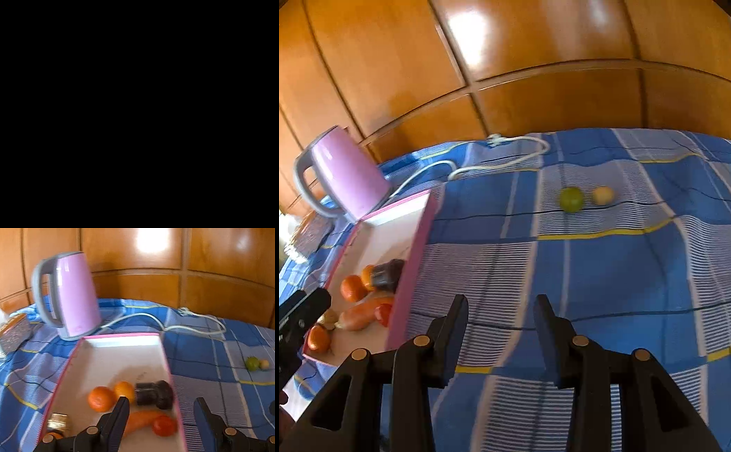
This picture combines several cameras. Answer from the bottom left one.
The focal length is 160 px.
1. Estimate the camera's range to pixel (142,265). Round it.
50 centimeters
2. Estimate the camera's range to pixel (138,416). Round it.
19 centimeters
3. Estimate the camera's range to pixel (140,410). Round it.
21 centimeters
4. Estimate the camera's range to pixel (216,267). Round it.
44 centimeters
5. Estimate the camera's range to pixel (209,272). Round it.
46 centimeters
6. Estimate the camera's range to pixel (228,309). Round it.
50 centimeters
